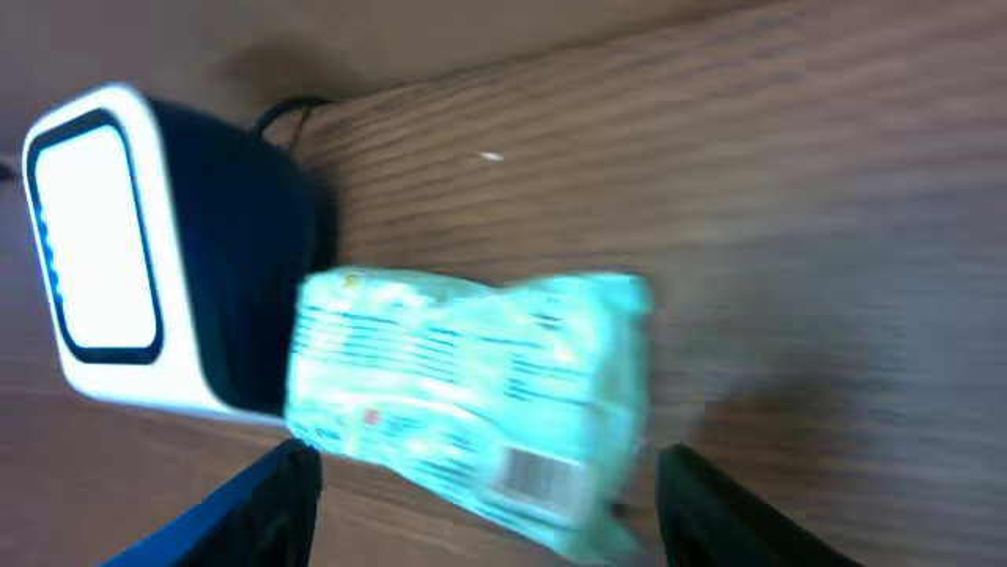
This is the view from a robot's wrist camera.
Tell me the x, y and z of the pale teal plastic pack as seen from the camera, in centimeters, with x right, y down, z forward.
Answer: (-1.0, 3.2, 15.7)
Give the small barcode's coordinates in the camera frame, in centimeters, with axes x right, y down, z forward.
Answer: (1.3, 5.7, 14.8)
